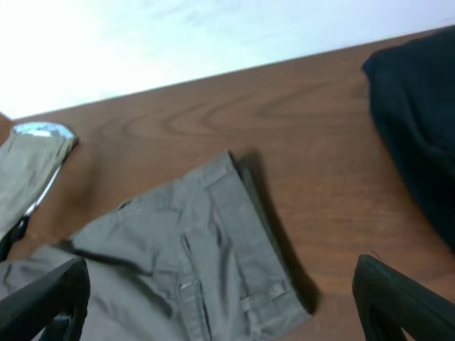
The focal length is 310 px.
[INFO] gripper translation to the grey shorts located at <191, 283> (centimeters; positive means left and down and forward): [3.4, 19.9, 19.8]
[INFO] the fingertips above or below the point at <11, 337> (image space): above
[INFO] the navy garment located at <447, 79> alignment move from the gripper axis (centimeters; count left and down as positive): [-21.0, -3.0]
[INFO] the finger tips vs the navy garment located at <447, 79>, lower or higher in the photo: lower
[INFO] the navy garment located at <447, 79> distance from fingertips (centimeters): 30.5
